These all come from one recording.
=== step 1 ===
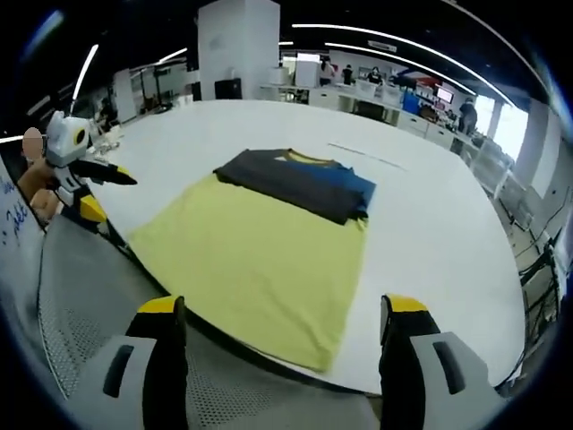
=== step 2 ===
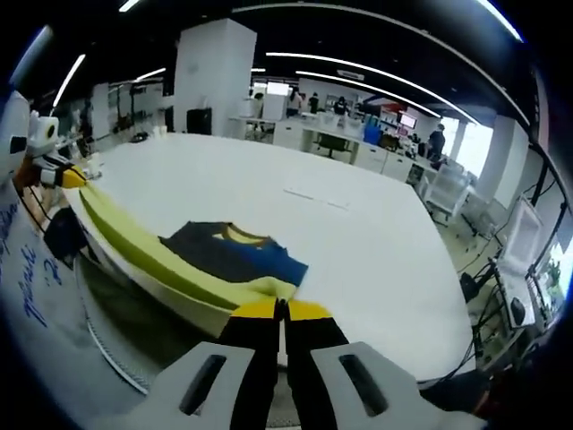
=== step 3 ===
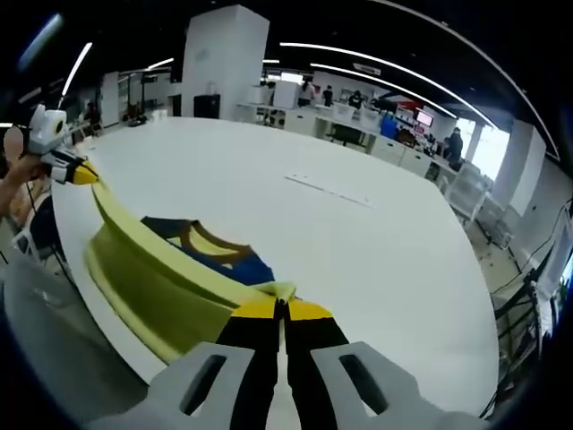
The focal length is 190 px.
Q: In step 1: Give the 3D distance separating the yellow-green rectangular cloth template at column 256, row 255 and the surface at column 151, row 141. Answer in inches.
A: 29.8 inches
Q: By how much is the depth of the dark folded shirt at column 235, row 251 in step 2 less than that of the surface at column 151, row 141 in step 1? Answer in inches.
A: 7.8 inches
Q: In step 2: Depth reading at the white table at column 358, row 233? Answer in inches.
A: 22.6 inches
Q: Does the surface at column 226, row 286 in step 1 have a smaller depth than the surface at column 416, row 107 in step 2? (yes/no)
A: Yes
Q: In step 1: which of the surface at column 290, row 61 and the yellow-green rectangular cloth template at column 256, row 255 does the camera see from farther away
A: The surface at column 290, row 61
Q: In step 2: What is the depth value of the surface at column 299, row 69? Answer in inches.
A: 192.8 inches
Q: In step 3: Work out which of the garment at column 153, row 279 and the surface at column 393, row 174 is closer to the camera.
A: The garment at column 153, row 279
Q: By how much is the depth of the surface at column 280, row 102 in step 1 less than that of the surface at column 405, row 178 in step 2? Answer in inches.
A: 42.0 inches
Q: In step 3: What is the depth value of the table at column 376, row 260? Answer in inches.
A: 13.2 inches
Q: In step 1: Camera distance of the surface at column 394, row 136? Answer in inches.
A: 28.3 inches
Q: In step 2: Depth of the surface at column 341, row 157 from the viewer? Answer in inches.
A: 132.9 inches
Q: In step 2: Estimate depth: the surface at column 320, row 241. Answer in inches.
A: 20.5 inches
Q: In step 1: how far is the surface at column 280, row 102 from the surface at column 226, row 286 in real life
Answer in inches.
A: 46.7 inches
